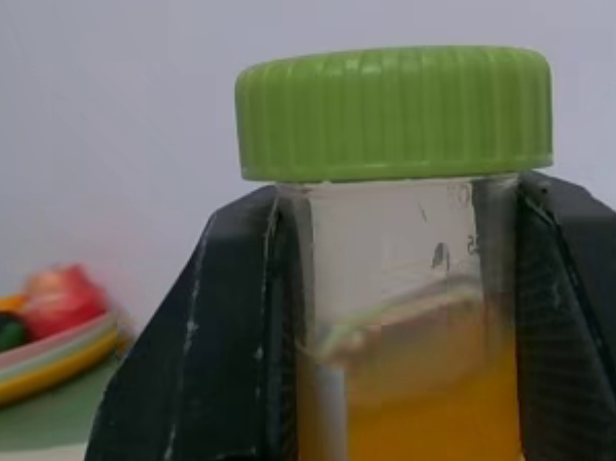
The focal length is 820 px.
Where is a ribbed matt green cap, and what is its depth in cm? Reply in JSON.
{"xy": [386, 114], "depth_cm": 7.5}
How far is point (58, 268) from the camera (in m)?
0.77
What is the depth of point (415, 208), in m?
0.08
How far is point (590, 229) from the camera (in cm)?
7.8
